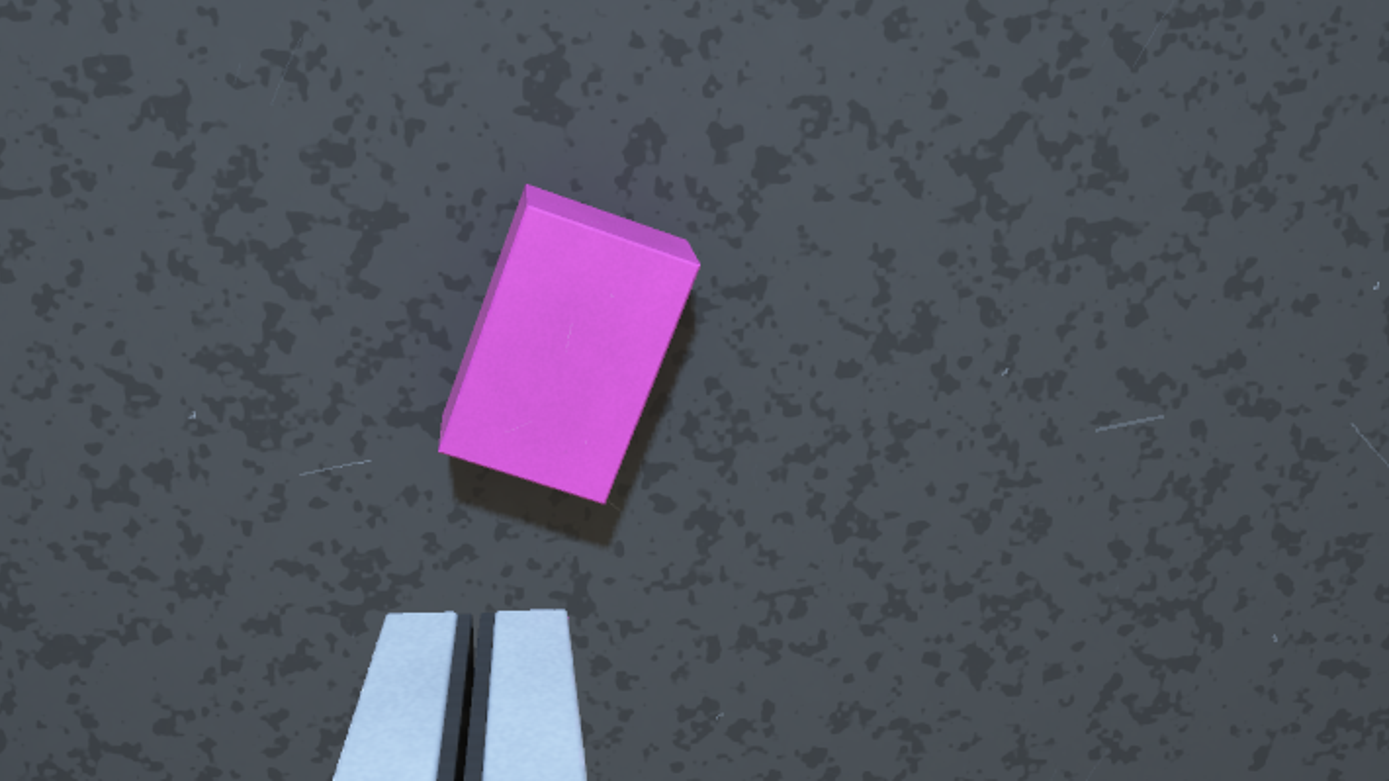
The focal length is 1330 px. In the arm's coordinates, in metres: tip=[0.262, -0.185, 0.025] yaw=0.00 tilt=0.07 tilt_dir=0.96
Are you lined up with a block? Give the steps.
Block: at (566, 345)
Where the gripper would land: (489, 405)
Offset right in the image: about 0.015 m
Offset up in the image: about 0.011 m
Image right, in the arm's axes = (cos(yaw), sin(yaw)) = (cos(0.00), sin(0.00)) = (1.000, 0.000)
Image up, in the arm's axes = (-sin(yaw), cos(yaw)) = (0.000, 1.000)
Move = offset right * image right + offset up * image up = 0.015 * (1.000, 0.000) + 0.011 * (0.000, 1.000) = (0.015, 0.011) m
New position = tip + move = (0.262, -0.185) + (0.015, 0.011) = (0.277, -0.174) m
Distance to move = sqrt(0.015^2 + 0.011^2) = 0.019 m
Lined up (within 0.02 m)? 0.019 < 0.02, so yes
